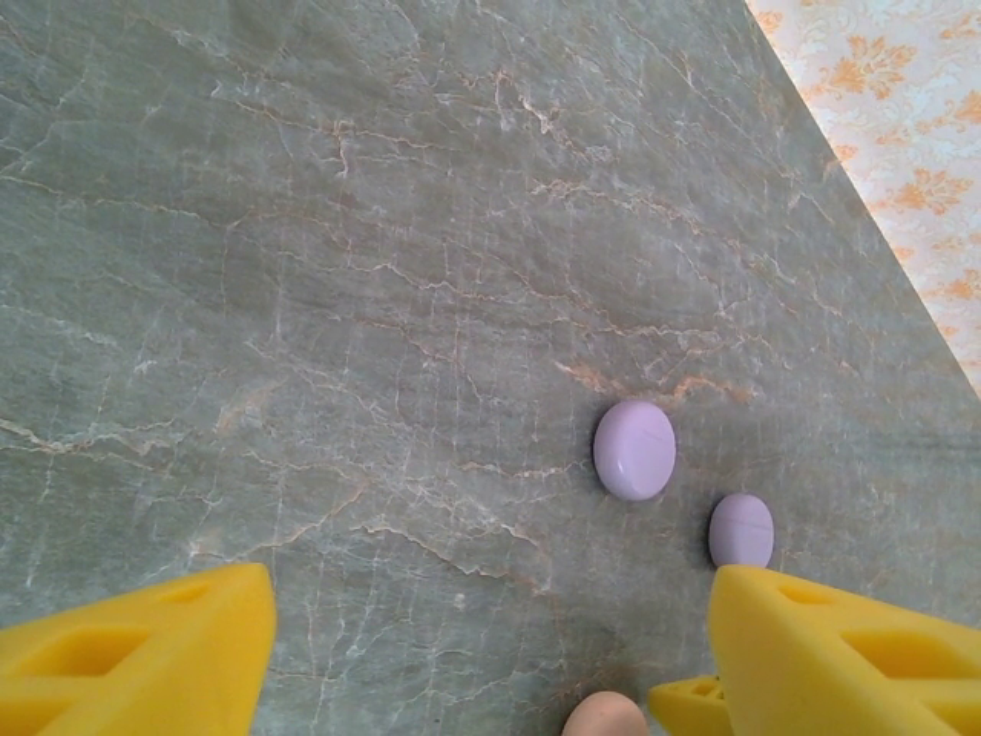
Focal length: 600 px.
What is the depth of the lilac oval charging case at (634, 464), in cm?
28.8
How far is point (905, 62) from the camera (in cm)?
43.4
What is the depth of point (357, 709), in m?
0.22
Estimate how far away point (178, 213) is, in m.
0.19
